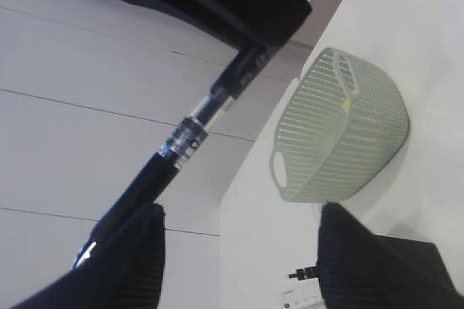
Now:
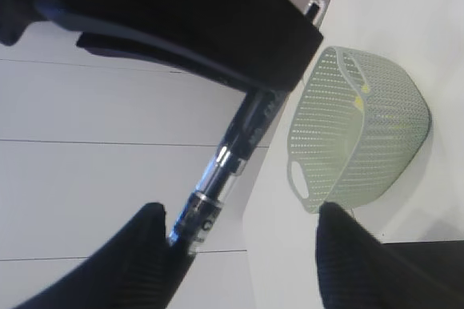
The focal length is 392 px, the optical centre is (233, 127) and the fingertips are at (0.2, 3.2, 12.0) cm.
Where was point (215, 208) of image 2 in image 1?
[203, 132]
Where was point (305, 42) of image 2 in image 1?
[297, 12]
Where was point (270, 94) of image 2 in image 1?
[262, 48]
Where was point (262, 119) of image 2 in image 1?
[253, 67]
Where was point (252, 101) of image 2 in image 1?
[245, 55]
